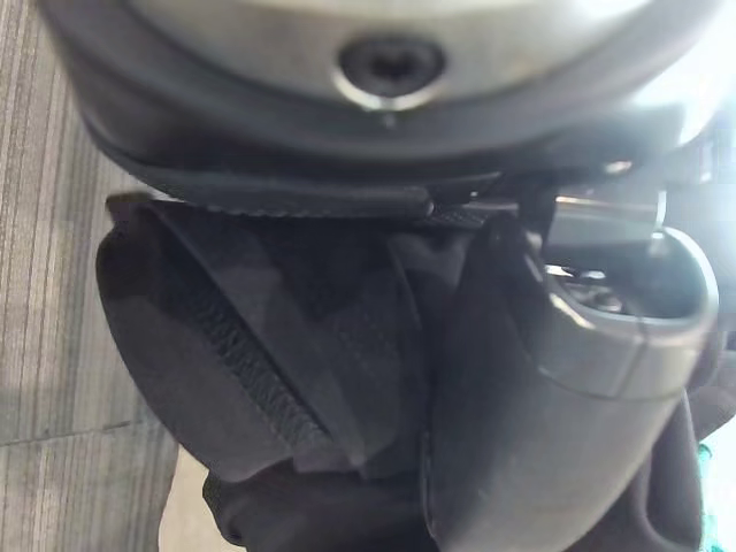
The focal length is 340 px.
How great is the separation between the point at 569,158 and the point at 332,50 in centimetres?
3.5

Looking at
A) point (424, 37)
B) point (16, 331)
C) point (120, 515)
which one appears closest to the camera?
point (424, 37)

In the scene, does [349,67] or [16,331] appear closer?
[349,67]

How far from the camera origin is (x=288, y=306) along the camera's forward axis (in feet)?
0.247

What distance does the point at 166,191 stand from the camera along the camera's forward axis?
6.1 cm

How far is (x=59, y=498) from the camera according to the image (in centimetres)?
48.7

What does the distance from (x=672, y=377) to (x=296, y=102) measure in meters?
0.062

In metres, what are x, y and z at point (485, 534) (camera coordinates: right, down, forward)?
(0.020, 0.046, 0.067)

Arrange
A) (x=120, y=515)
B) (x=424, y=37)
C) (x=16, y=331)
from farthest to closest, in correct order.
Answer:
(x=120, y=515) > (x=16, y=331) > (x=424, y=37)

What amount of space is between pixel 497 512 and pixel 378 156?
2.55 inches

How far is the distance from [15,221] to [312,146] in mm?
579

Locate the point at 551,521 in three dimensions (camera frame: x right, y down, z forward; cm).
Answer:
(3.0, 4.0, 6.0)

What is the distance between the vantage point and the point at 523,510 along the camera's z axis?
6.0 centimetres

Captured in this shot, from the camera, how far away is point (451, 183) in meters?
0.055

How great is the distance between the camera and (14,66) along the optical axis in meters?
0.389

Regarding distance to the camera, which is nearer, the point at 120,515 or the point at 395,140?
the point at 395,140

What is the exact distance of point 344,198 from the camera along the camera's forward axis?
59 millimetres

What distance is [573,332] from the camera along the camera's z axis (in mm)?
45

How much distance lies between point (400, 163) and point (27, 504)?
71.2 centimetres

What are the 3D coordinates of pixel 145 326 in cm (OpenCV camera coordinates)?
(-5.3, 0.7, 7.6)

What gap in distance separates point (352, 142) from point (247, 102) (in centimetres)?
1.4

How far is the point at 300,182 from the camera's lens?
5.6cm

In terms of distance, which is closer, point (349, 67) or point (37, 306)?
point (349, 67)
